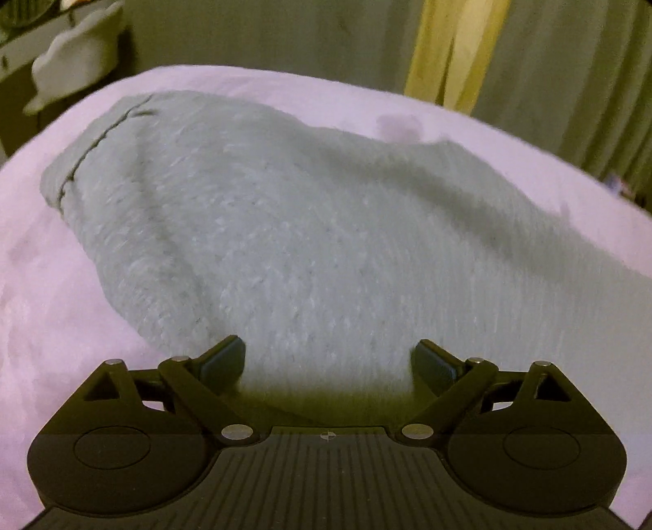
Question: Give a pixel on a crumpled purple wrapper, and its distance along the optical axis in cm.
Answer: I don't see the crumpled purple wrapper anywhere in the frame.

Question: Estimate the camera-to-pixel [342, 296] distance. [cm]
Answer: approx. 17.7 cm

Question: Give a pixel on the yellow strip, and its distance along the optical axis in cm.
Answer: [448, 48], 80.6 cm

